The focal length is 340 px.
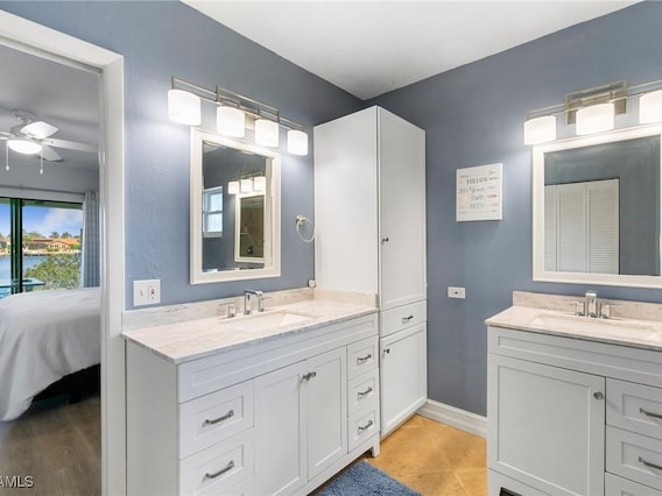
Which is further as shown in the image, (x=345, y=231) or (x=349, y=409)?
(x=345, y=231)

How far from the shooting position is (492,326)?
1823mm

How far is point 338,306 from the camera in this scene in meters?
2.22

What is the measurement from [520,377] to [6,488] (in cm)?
252

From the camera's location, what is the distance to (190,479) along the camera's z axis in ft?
4.11

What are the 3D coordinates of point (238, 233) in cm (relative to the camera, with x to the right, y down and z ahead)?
(-57, -9, 210)

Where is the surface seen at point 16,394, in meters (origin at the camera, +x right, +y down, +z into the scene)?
(-1.67, 0.78, 1.80)

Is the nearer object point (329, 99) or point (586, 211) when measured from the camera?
point (586, 211)

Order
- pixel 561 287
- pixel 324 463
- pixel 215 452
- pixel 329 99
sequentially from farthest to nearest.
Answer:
pixel 329 99 > pixel 561 287 > pixel 324 463 > pixel 215 452

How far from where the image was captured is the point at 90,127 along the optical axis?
1684mm

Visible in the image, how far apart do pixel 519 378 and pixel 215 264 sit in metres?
1.72

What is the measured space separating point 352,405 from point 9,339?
1857 mm

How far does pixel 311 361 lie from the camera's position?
1.73 meters

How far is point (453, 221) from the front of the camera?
2509mm

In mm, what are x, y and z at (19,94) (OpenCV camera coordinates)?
(-1575, -774, 1709)

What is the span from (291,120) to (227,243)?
3.31 feet

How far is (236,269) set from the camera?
6.76 ft

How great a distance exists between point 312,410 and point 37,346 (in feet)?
5.14

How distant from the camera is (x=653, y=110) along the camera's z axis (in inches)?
69.1

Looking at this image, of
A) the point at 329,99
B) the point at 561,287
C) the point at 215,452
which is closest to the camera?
the point at 215,452

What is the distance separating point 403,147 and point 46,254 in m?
2.18

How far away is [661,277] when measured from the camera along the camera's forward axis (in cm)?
181

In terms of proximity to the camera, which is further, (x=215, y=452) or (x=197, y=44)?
(x=197, y=44)
